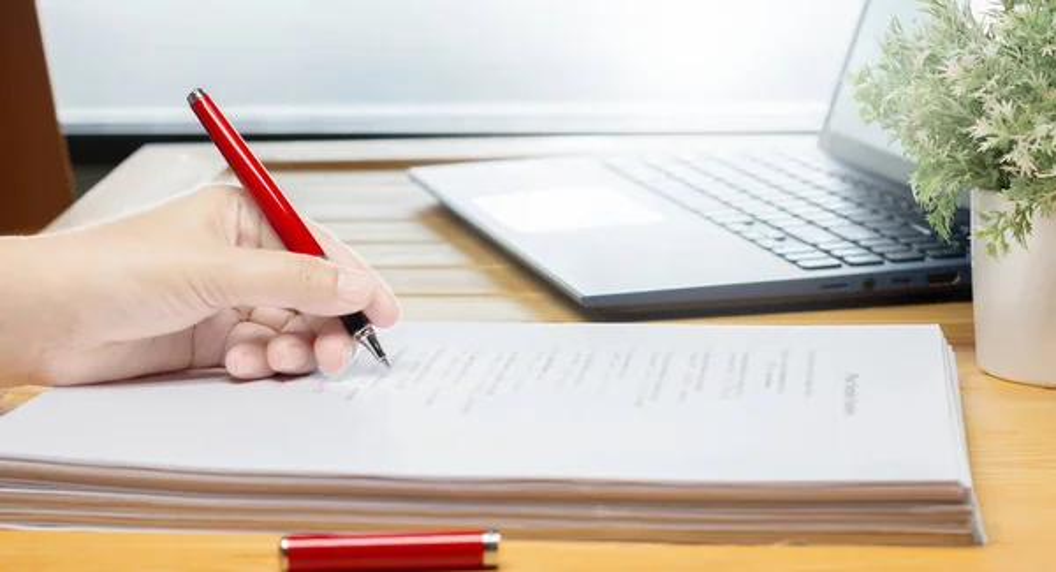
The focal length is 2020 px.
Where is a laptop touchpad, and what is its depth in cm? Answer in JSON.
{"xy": [565, 208], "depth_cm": 99.3}
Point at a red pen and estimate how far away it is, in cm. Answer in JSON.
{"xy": [271, 205], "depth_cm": 77.3}
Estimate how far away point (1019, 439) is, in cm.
69.6
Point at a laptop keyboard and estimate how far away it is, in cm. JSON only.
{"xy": [799, 206], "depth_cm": 95.8}
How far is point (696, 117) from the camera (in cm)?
132.8
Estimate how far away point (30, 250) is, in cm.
74.5
